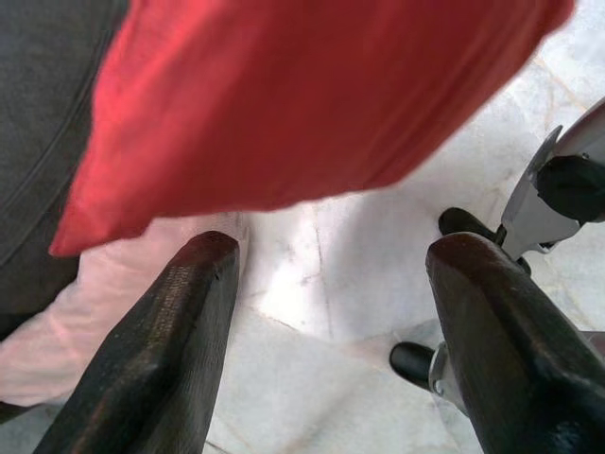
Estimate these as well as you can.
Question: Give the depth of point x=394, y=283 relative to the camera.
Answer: 69.3 centimetres, roughly.

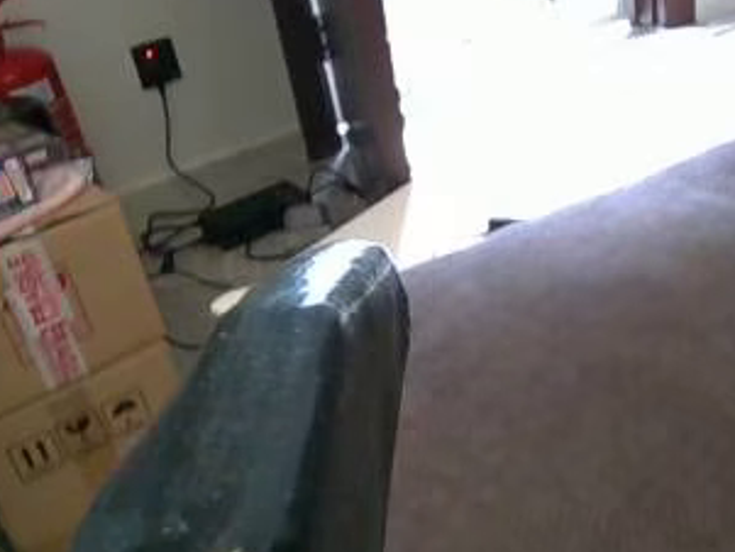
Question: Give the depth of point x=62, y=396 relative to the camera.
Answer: 113.5 centimetres, roughly.

